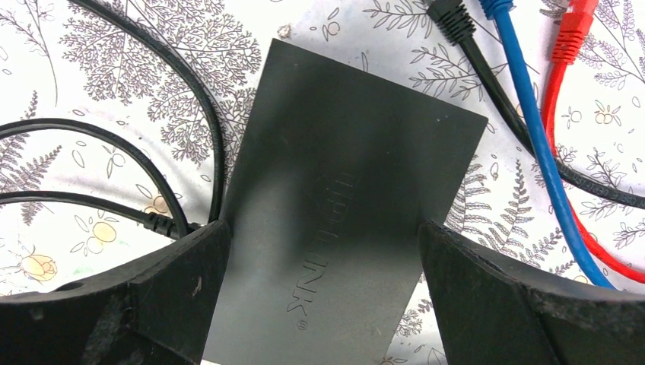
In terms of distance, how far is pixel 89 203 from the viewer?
16.3 cm

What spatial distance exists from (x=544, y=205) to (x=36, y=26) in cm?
27.4

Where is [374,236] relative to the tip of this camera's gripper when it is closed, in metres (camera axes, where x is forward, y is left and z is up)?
(0.002, -0.023, -0.005)

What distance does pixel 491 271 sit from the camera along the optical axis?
0.085 meters

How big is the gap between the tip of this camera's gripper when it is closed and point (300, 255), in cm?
1.8

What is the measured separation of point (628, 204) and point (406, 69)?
130mm

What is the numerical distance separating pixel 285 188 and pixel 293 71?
0.163 ft

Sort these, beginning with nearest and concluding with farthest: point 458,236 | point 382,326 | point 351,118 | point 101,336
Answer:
point 101,336 < point 458,236 < point 351,118 < point 382,326

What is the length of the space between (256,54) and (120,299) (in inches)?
5.01

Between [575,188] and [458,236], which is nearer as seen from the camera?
[458,236]

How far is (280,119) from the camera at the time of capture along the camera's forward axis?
14.0 centimetres

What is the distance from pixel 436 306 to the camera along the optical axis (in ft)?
0.411

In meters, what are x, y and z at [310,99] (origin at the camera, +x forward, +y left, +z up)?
(0.138, 0.006, 0.037)

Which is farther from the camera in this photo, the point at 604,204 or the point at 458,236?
the point at 604,204

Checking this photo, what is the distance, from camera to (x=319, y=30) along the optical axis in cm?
15.9

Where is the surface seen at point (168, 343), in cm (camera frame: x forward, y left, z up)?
(9.2, 4.4, -4.4)

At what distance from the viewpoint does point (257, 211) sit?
147 mm

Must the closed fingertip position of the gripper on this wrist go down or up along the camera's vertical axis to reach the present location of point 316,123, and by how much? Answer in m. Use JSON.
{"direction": "up", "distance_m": 0.045}

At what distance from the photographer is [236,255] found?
0.151m

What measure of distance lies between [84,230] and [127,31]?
0.107m

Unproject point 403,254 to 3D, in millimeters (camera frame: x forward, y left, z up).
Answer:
(154, -36, -32)

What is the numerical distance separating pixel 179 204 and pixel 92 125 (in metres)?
0.056

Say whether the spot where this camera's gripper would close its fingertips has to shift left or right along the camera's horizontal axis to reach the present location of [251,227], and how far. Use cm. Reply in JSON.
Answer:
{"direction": "left", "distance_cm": 3.3}

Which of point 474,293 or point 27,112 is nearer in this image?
point 474,293

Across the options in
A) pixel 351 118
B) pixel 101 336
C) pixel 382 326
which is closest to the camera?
pixel 101 336

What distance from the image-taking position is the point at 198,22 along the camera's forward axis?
15.7 centimetres

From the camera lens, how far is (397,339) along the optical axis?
19.4 centimetres
